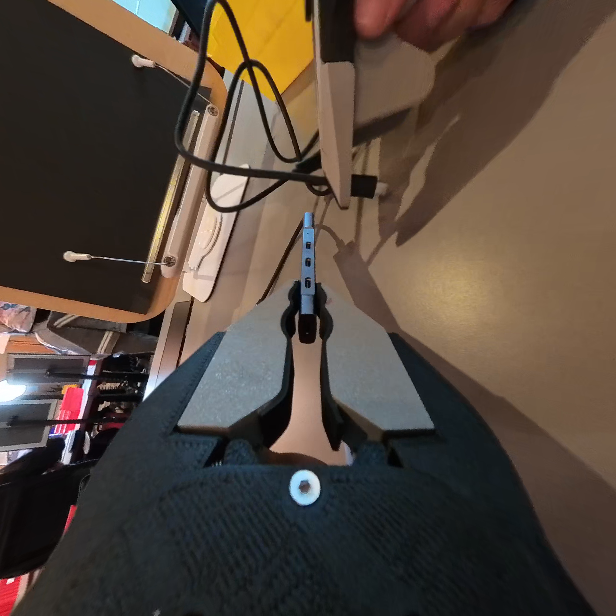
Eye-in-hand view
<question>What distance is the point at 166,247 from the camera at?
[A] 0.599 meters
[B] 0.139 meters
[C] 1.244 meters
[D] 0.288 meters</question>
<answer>D</answer>
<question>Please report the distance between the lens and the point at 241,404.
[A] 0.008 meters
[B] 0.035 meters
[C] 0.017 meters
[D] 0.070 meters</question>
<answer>D</answer>
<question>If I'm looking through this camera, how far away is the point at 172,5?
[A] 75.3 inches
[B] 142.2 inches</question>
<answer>B</answer>
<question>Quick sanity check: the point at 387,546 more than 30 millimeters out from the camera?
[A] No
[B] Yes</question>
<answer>B</answer>
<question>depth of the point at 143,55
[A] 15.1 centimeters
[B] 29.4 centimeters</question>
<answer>B</answer>
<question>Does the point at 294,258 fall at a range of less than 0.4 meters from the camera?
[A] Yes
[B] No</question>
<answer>A</answer>
